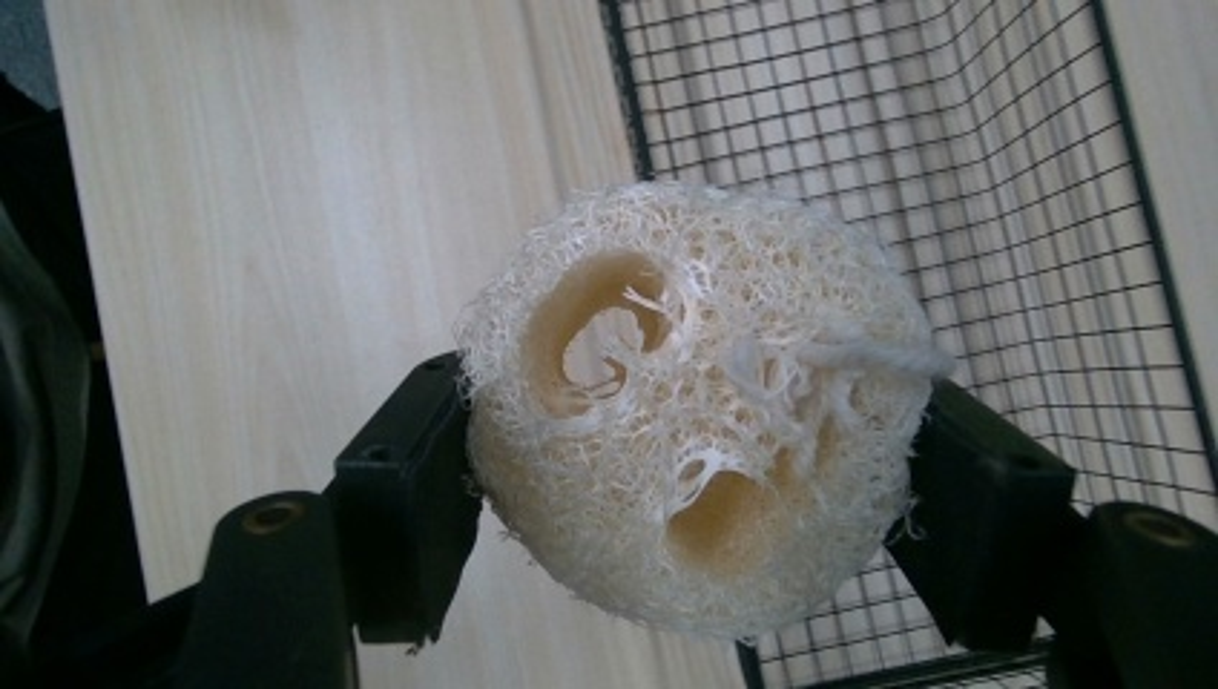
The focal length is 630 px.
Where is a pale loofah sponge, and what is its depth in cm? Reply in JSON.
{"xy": [705, 360], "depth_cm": 7.6}
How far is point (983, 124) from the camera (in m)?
0.262
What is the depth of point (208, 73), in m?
0.280
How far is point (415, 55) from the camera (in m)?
0.276
